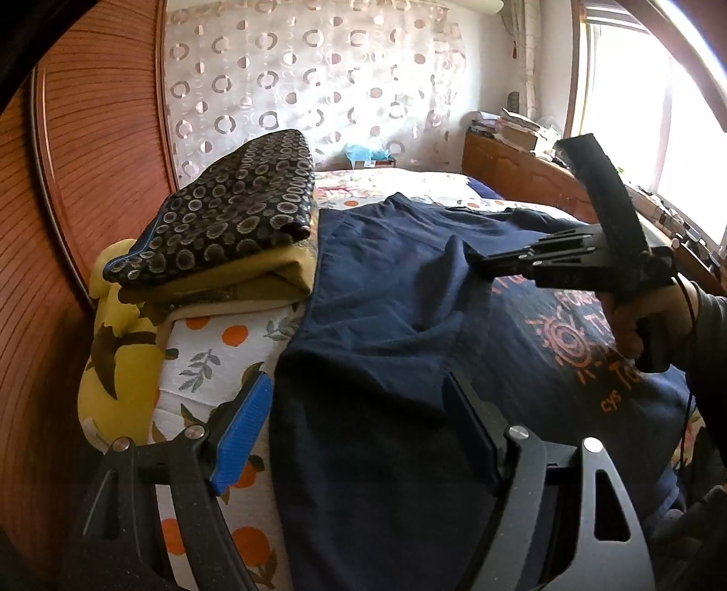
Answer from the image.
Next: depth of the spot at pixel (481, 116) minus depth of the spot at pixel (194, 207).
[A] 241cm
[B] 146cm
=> B
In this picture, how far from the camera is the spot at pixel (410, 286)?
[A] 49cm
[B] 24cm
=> B
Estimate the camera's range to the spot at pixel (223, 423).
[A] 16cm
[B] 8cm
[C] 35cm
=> B
